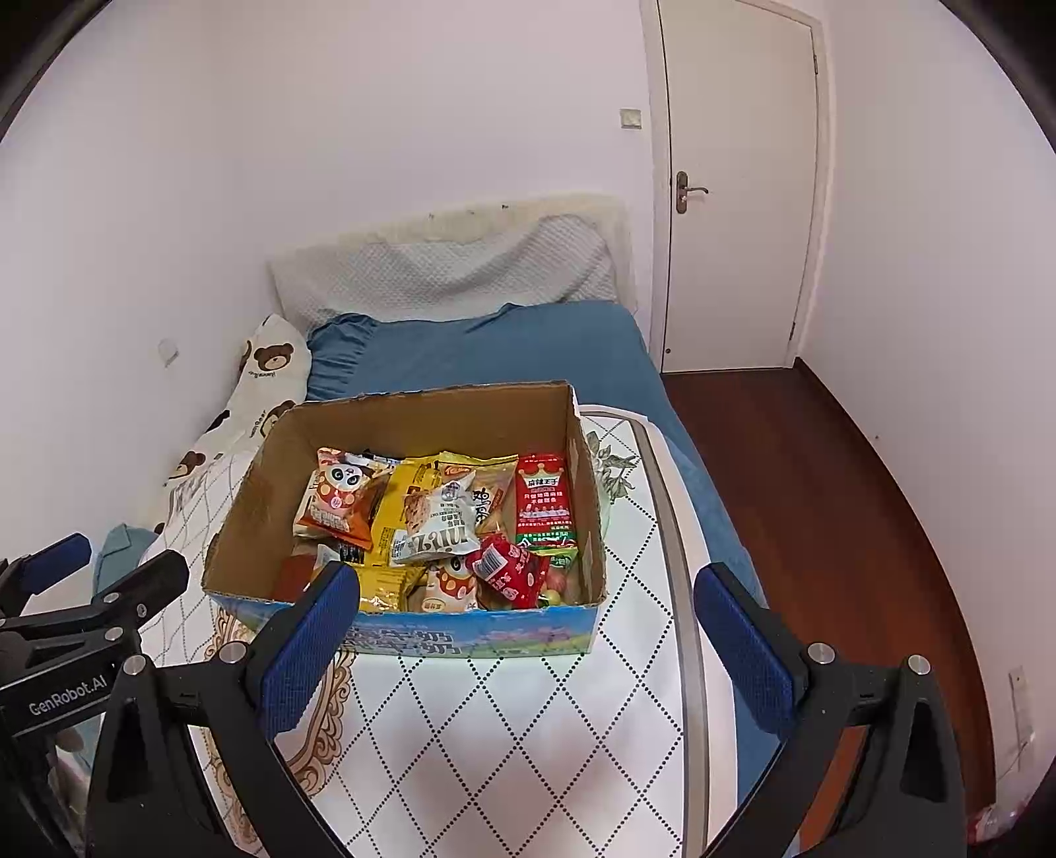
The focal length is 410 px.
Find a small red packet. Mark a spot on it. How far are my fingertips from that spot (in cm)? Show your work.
Where the fingertips would meet: at (528, 558), depth ≈ 12.9 cm
Small red packet: at (503, 564), depth ≈ 29.4 cm
Forward = object depth − fingertip depth = 29.4 − 12.9 = 16.5 cm
Right of the fingertips ≈ -1.7 cm
Down from the fingertips ≈ 5.1 cm
Total distance = √(forward² + right² + down²) = √(16.5² + (-1.7)² + 5.1²) = 17.4 cm
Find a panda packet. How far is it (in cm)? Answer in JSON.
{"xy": [346, 487], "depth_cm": 35.0}
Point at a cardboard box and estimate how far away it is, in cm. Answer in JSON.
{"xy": [489, 421], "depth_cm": 43.8}
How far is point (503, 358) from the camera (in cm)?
130.1
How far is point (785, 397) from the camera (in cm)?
170.4
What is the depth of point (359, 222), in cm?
135.3
